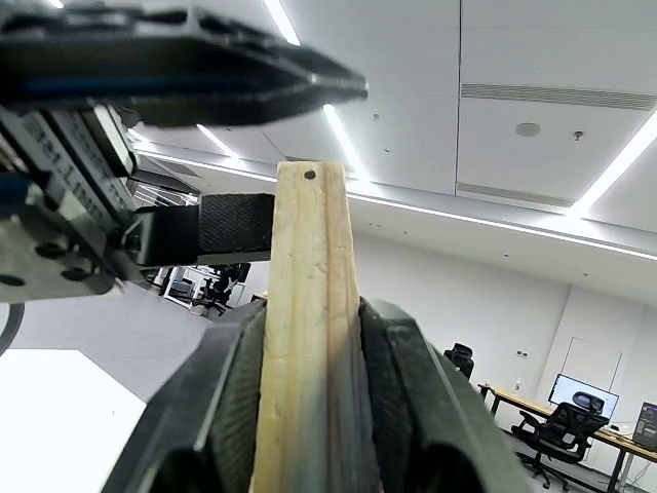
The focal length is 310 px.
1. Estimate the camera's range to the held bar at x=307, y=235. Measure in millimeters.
104
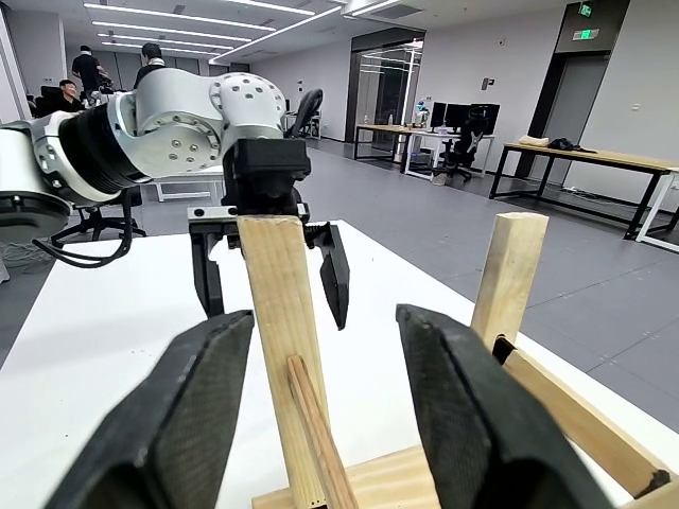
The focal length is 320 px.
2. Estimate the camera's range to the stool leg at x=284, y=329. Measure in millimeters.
178
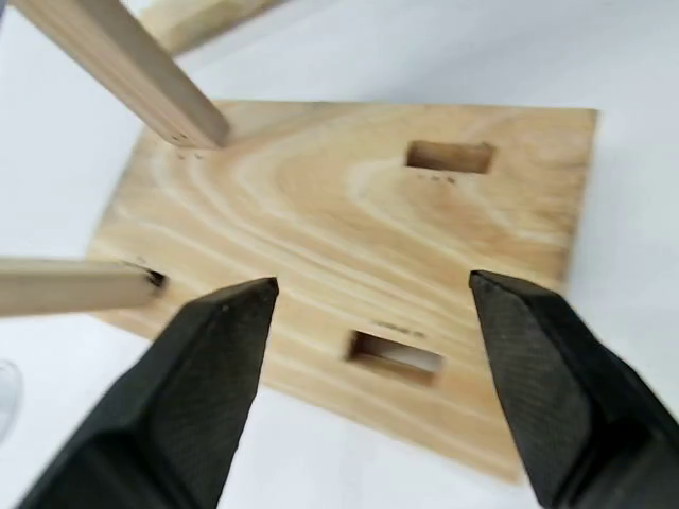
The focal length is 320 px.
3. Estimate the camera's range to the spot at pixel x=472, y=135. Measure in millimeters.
142
